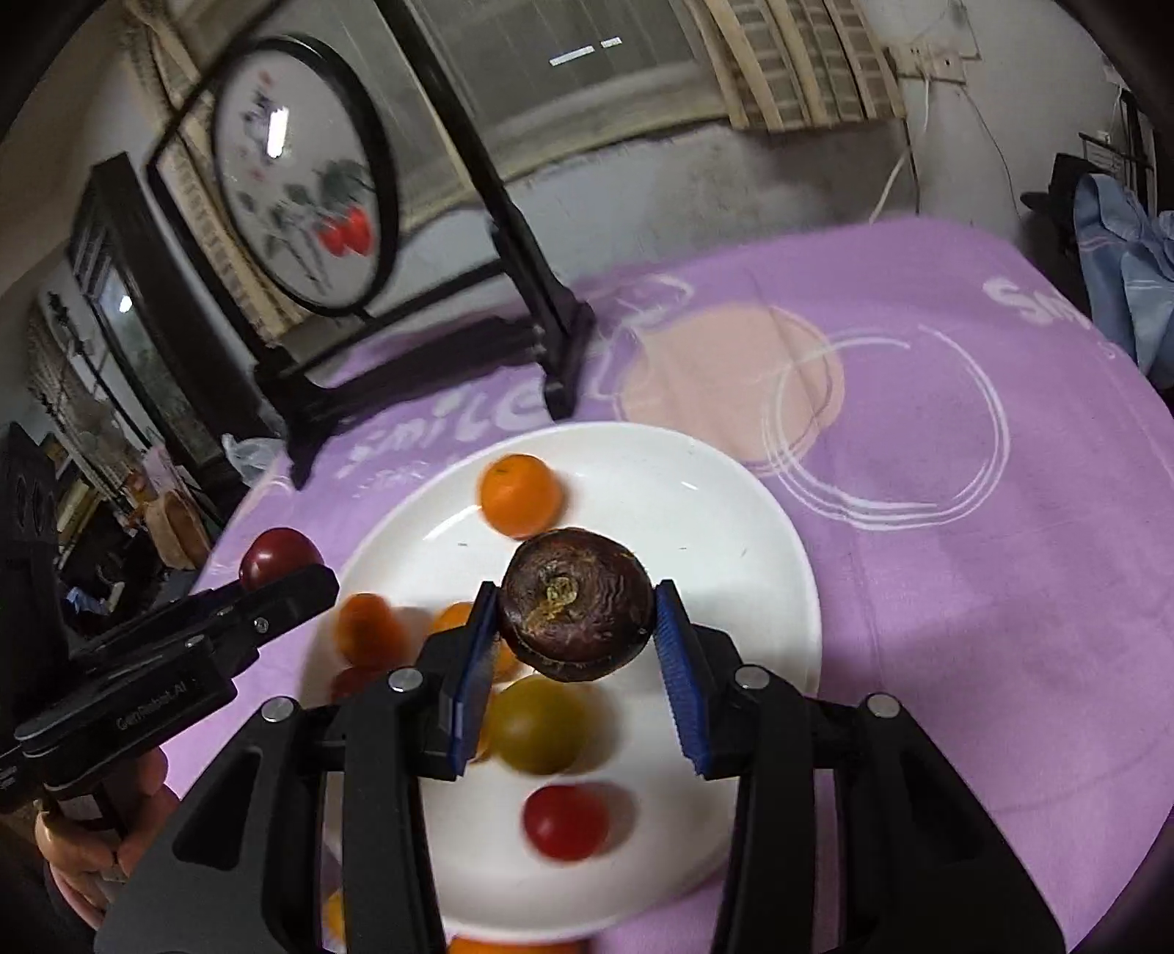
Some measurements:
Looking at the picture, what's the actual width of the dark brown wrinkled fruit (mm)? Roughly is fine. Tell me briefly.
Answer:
40 mm
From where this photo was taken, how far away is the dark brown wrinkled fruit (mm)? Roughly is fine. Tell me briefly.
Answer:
Roughly 105 mm from the viewpoint.
